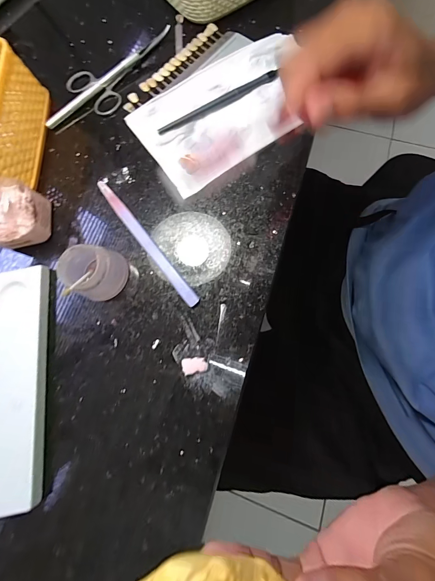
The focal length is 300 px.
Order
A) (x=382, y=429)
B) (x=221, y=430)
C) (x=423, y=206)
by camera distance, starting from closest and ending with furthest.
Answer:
(x=221, y=430) < (x=423, y=206) < (x=382, y=429)

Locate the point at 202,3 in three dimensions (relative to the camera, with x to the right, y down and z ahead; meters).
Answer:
(-0.017, -0.291, 0.242)

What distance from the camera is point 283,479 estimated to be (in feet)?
1.370

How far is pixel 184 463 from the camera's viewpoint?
23.5cm

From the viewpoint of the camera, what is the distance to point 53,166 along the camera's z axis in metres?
0.274

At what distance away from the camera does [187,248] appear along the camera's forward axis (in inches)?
9.85

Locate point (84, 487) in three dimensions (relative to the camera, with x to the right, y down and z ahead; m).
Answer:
(-0.084, 0.116, 0.241)

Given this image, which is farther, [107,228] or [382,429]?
[382,429]

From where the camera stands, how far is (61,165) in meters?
0.273

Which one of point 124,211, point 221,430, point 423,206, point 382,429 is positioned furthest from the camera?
point 382,429

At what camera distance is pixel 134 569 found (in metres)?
0.231

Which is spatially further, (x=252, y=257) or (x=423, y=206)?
(x=423, y=206)

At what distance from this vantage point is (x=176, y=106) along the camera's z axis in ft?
0.852

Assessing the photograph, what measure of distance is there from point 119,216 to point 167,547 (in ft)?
0.729

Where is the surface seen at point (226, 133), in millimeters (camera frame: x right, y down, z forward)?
(8, -148, 251)

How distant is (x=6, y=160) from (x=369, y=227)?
431 mm

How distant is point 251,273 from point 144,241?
9.2 cm

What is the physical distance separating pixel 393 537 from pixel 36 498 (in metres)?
0.205

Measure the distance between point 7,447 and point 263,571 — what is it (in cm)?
19.3

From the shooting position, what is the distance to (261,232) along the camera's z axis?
0.803ft

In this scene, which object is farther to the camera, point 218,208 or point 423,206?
point 423,206

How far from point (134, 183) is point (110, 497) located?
0.737ft

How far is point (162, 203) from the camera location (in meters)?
0.258
